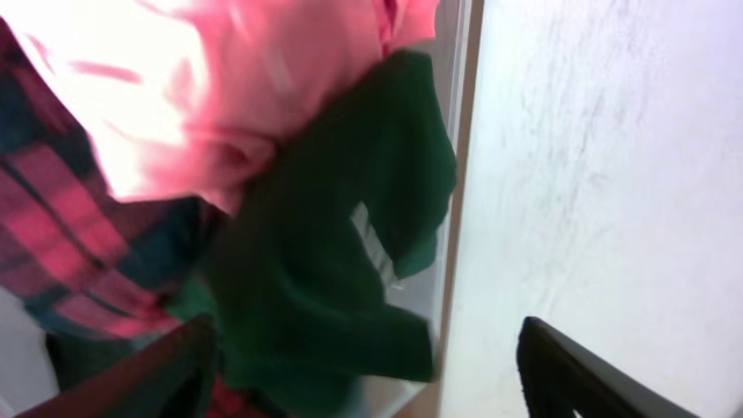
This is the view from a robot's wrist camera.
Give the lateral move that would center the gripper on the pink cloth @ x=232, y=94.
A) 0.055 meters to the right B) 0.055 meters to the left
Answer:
B) 0.055 meters to the left
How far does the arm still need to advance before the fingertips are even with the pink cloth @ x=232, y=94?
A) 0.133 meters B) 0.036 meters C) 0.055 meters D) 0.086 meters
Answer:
D) 0.086 meters
